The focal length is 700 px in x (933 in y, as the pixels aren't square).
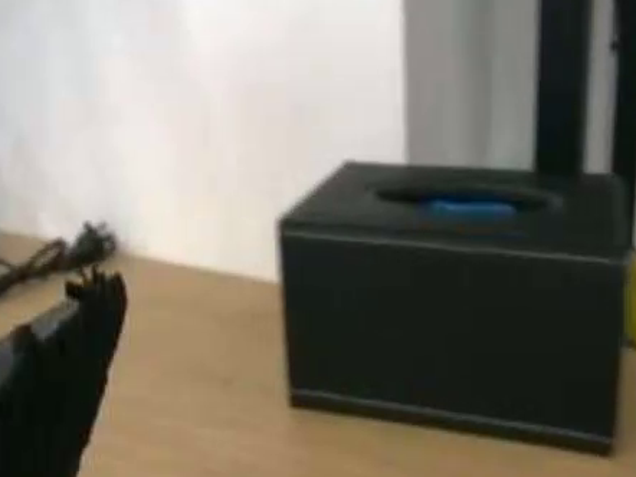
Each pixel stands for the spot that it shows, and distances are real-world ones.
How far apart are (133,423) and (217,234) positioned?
0.223 m

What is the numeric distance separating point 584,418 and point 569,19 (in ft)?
0.989

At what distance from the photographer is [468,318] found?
0.394m

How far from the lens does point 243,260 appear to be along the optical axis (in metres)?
0.660

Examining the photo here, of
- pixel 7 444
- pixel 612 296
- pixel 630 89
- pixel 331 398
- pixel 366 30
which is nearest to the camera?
pixel 7 444

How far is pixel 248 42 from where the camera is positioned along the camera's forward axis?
0.605 m

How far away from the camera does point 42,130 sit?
2.486 feet

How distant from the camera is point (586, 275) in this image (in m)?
0.363

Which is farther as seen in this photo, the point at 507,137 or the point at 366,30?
the point at 507,137

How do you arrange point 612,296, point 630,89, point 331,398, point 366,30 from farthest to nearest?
1. point 630,89
2. point 366,30
3. point 331,398
4. point 612,296

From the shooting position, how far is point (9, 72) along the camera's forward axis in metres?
0.764

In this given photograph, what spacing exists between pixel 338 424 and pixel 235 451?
6.6 cm

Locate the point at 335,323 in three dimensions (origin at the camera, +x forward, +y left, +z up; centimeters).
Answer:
(42.8, -1.2, -3.9)

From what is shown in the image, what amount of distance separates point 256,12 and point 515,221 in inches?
11.23

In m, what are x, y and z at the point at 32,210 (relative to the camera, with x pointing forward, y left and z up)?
(0.794, 0.315, 0.023)

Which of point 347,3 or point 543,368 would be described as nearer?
point 543,368

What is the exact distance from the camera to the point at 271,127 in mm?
613

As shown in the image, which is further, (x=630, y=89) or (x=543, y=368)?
(x=630, y=89)

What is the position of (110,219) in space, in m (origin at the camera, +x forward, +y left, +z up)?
(0.737, 0.214, 0.015)

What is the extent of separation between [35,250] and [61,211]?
0.148ft

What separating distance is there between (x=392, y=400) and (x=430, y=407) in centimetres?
2.4

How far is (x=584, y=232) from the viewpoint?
386mm

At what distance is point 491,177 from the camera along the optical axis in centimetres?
48.4
